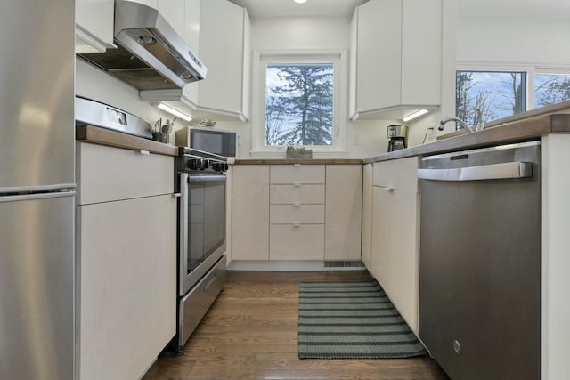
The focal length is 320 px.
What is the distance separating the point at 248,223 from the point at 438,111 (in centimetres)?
178

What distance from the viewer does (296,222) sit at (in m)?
2.66

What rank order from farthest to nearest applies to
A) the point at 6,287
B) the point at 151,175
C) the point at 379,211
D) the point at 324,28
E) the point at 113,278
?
the point at 324,28
the point at 379,211
the point at 151,175
the point at 113,278
the point at 6,287

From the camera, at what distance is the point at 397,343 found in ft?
5.08

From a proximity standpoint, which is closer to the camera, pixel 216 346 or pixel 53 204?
pixel 53 204

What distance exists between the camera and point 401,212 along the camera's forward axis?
165cm

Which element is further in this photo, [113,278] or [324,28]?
[324,28]

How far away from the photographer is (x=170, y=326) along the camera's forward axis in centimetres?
138

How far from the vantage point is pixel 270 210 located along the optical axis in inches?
105

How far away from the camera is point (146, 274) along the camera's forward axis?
1.17 meters

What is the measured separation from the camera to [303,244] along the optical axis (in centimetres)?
267

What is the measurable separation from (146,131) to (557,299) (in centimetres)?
200

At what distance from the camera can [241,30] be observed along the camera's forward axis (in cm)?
273

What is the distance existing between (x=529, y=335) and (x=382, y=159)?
1.39 metres

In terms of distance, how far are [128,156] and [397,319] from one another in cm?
164

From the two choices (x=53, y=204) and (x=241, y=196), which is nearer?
(x=53, y=204)

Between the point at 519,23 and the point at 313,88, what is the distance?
2.13 metres

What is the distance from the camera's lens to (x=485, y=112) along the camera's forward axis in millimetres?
3152

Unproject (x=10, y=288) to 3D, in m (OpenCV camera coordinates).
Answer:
(-0.53, 0.19, 0.61)

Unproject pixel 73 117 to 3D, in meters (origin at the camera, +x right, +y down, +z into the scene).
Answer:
(-0.51, -0.18, 0.76)

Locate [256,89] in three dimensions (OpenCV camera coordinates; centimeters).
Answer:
(-29, -100, 314)

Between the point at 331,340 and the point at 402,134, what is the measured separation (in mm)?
1940

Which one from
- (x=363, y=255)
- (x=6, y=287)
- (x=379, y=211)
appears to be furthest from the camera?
(x=363, y=255)
